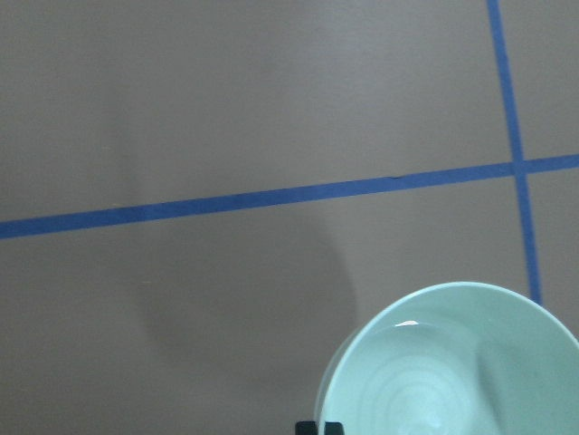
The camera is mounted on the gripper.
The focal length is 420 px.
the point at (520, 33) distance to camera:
312mm
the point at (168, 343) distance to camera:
256mm
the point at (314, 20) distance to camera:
282mm
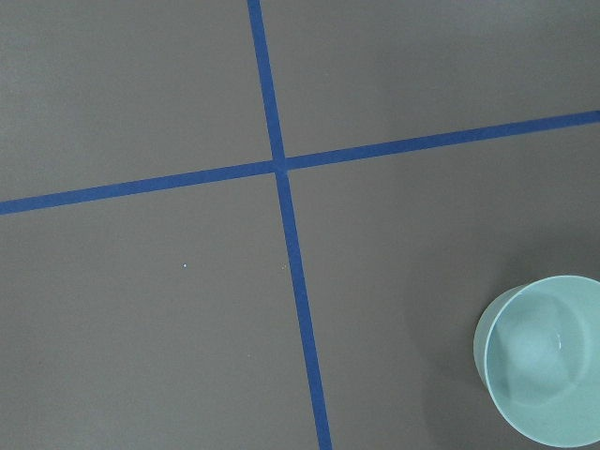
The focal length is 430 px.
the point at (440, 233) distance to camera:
355mm
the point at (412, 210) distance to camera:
354mm
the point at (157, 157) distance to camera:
348mm
